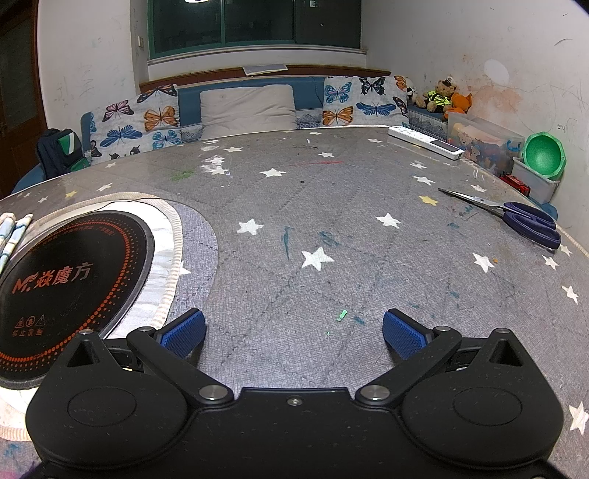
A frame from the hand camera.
Prompt: The point at (337, 278) — depth? Tell me briefly.
Response: Roughly 19.0 centimeters from the viewpoint.

Prompt: Looking at this photo, is the point at (450, 65) or the point at (198, 437) farther from where the picture was taken? Tell me briefly.
Response: Probably the point at (450, 65).

Prompt: Range to the point at (338, 371)? Tell me briefly.
Response: 13.5 centimeters from the camera.

Prompt: Please estimate how far the point at (450, 65) lies from the point at (337, 278). Tell me briefly.
Response: About 197.4 centimeters.

Prompt: Measure how far the point at (88, 343) and the point at (329, 58) are from each other. Answer in a sentence.
Response: My estimate is 261.6 centimeters.

Prompt: What is the true 3D distance from the point at (338, 371) to the point at (198, 437)? Tell me briefly.
Response: Approximately 10.3 centimeters.

